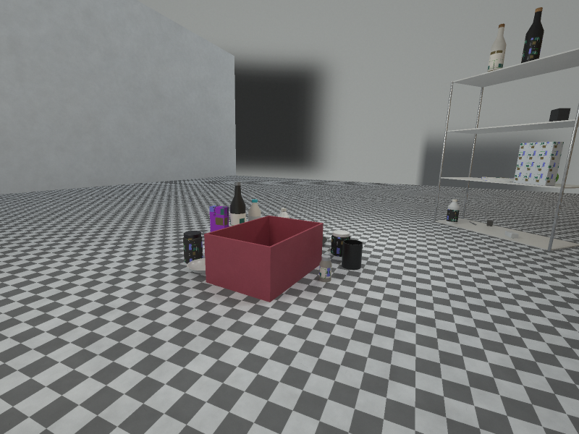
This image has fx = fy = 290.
At what distance from the camera does the jar seen at x=339, y=241 appear, in inches? -> 49.0 in
Let me know the depth of pixel x=564, y=392. In inches, please. -> 21.3 in
Say which is nearer to the lens: pixel x=250, y=216 or the mug seen at x=352, y=254. -> The mug seen at x=352, y=254
Tell me the distance from the viewpoint to the bottle seen at x=325, y=269. In inches, please. -> 38.9 in
Verify: pixel x=36, y=233 has smaller depth from the camera than pixel x=314, y=237. -> No
Which one is closer to the lens, pixel x=446, y=241 or pixel x=190, y=245, in this image? -> Pixel x=190, y=245
Estimate the camera's range to pixel x=1, y=334. In inches, please. -> 26.5 in
I'm wondering how far the jar seen at x=339, y=241 is from the bottle seen at x=325, y=269. In inches, please. -> 11.1 in
